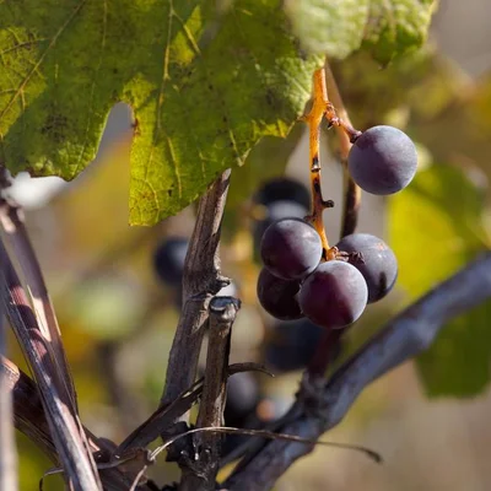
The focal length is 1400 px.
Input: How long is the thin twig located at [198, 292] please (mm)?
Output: 61
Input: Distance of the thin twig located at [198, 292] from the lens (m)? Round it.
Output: 0.29
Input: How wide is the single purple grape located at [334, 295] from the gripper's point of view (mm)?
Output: 14
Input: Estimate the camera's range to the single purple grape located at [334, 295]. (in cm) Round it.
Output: 29
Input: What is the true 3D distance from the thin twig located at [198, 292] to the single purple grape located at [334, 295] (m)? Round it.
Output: 0.03
